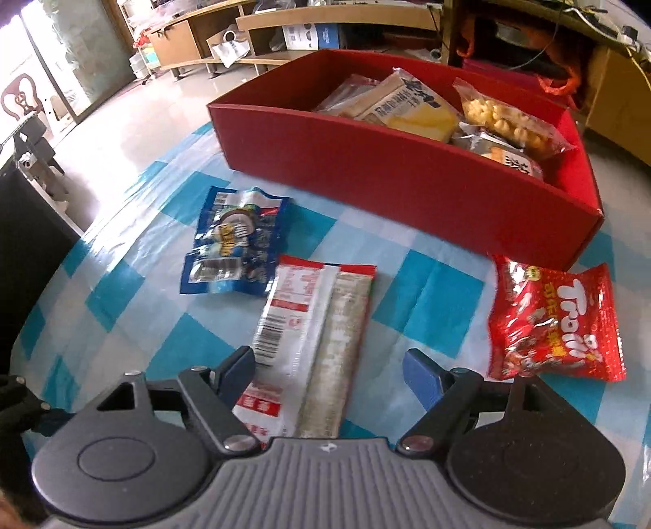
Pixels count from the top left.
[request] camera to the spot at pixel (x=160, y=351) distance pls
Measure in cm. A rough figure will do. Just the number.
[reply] 18
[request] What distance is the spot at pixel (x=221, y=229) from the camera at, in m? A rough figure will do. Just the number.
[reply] 0.20
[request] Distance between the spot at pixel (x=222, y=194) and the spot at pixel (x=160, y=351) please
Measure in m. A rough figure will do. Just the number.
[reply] 0.13
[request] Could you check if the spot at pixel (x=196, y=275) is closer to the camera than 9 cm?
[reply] no
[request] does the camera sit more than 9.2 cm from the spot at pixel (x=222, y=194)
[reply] yes
